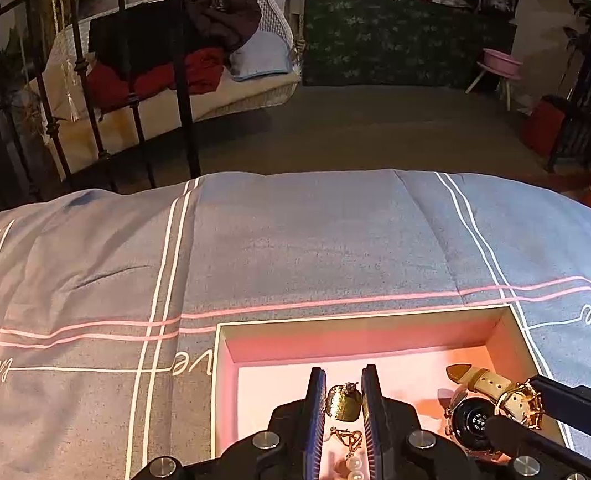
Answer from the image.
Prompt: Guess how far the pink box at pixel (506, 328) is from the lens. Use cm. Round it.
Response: 20

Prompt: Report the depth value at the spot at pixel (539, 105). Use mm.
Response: 1534

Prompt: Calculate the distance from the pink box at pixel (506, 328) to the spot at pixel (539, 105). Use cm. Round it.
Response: 205

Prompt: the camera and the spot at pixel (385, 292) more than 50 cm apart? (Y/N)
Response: N

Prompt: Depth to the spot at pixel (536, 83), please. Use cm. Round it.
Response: 214

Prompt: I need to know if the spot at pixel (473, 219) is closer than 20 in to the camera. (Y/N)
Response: Y

